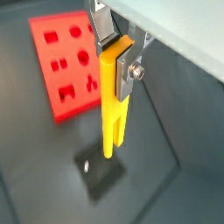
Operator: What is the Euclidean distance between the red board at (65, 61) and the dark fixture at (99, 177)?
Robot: 10.8 inches
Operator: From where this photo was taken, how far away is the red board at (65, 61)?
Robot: 15.6 inches
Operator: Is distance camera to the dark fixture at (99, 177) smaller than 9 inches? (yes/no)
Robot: no
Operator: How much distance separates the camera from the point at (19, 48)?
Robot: 15.9 inches
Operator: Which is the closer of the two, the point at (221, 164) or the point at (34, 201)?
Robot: the point at (34, 201)
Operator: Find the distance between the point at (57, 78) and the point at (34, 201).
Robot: 9.8 inches
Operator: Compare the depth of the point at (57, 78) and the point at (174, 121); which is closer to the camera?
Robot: the point at (57, 78)
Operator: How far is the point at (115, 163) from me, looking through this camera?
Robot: 16.9 inches
